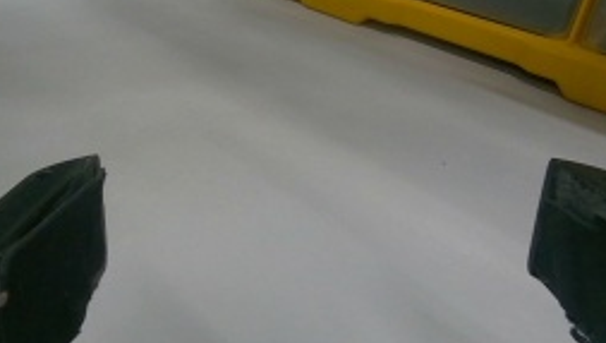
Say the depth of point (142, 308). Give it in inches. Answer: 6.6 inches.
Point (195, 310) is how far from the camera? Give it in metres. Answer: 0.169 metres.
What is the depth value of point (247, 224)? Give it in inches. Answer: 7.9 inches.
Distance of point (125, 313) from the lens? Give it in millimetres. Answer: 167 millimetres.
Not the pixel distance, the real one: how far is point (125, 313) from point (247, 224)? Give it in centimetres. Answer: 5.7 centimetres.
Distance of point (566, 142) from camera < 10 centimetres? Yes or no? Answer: No.
